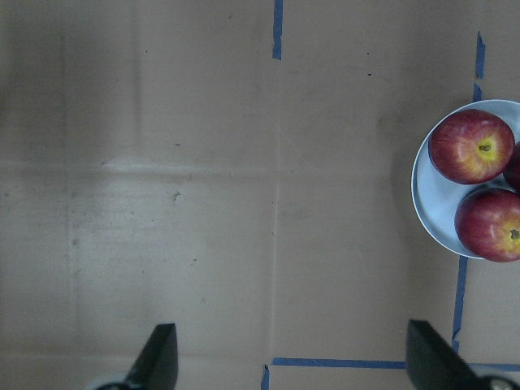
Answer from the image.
Hey, is the apple at 472,144 within 800 mm of your fingertips right now?
Yes.

